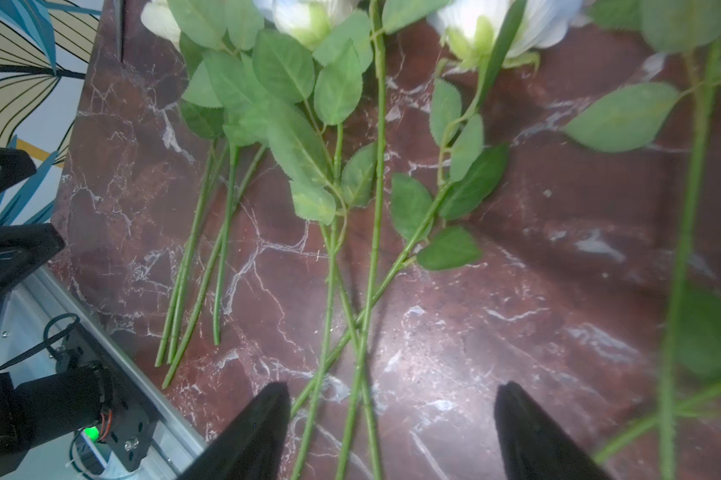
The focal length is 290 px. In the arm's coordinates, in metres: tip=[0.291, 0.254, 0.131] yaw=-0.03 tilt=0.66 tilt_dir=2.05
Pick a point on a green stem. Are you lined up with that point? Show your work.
Green stem: at (705, 93)
Spot straight below the gripper: (450, 326)
Error right in the image ≈ 0.136 m
Error up in the image ≈ 0.123 m
Image right, in the arm's axes = (cos(yaw), sin(yaw)) = (cos(-0.03), sin(-0.03)) = (1.000, -0.030)
Image up, in the arm's axes = (-sin(yaw), cos(yaw)) = (0.030, 1.000)
Move = error right × image right + error up × image up = 0.136 × (1.000, -0.030) + 0.123 × (0.030, 1.000) = (0.140, 0.119) m
Target = tip + move = (0.291, 0.254) + (0.140, 0.119) = (0.431, 0.373) m
Distance to move = √(0.140² + 0.119²) = 0.184 m
Lined up (within 0.02 m)? 0.184 ≥ 0.02, so no
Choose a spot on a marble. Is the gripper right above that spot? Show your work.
Marble: at (546, 317)
Spot straight below the gripper: (450, 326)
Error right in the image ≈ 0.062 m
Error up in the image ≈ 0.010 m
Image right, in the arm's axes = (cos(yaw), sin(yaw)) = (cos(-0.03), sin(-0.03)) = (1.000, -0.030)
Image up, in the arm's axes = (-sin(yaw), cos(yaw)) = (0.030, 1.000)
Move = error right × image right + error up × image up = 0.062 × (1.000, -0.030) + 0.010 × (0.030, 1.000) = (0.062, 0.008) m
Target = tip + move = (0.291, 0.254) + (0.062, 0.008) = (0.353, 0.262) m
Distance to move = √(0.062² + 0.008²) = 0.063 m
Lined up (within 0.02 m)? 0.063 ≥ 0.02, so no
